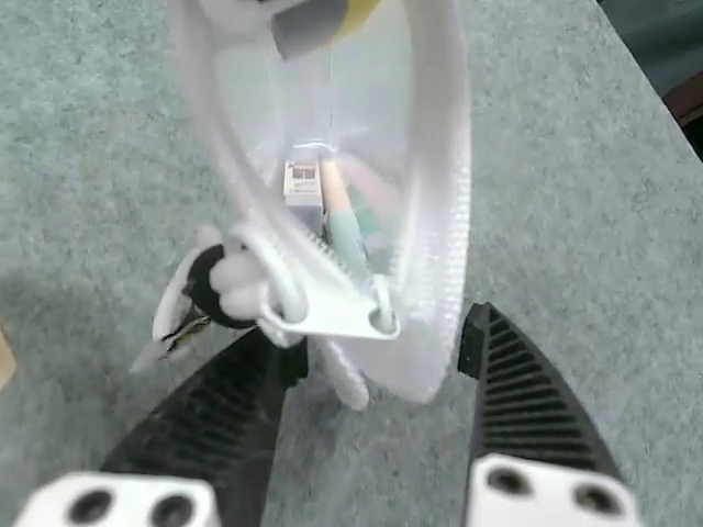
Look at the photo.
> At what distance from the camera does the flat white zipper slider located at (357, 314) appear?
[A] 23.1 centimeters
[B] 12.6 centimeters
[B] 12.6 centimeters
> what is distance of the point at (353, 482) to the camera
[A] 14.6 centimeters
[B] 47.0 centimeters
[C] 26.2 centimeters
[C] 26.2 centimeters
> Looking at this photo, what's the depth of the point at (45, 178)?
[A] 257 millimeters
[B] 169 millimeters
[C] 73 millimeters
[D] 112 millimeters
[A] 257 millimeters
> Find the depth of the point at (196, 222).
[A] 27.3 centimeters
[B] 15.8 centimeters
[A] 27.3 centimeters
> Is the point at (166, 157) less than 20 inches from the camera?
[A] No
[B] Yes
[B] Yes
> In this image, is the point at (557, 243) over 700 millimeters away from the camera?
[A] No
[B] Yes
[A] No
